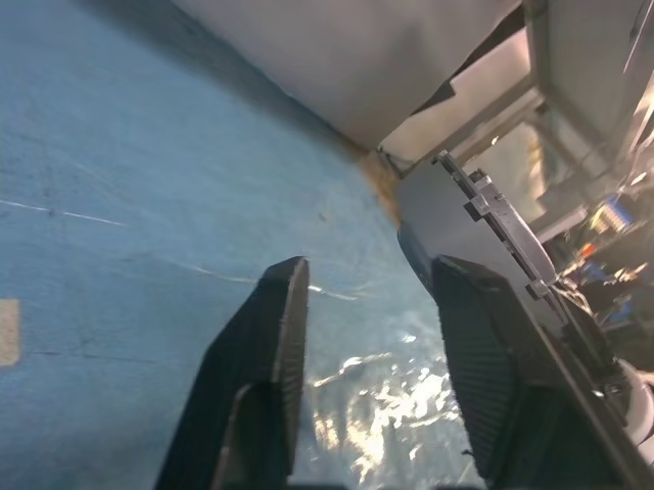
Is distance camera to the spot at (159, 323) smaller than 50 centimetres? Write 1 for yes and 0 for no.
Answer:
1
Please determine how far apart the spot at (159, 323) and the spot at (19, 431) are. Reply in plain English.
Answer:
Around 7.9 centimetres, point to point.
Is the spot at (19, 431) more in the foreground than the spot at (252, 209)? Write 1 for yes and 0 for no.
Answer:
1
